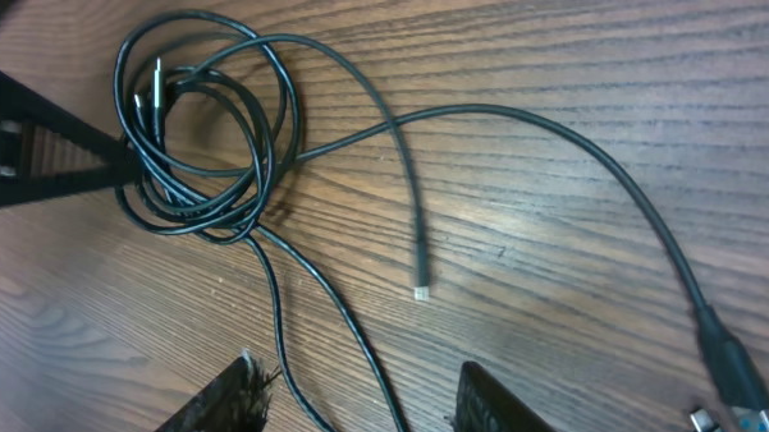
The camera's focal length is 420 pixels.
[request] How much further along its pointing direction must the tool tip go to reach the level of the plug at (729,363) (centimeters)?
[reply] 4.7 centimeters
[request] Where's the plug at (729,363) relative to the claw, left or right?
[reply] right
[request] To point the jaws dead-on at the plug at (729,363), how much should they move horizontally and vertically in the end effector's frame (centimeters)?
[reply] right: 13.5 centimeters; down: 3.8 centimeters
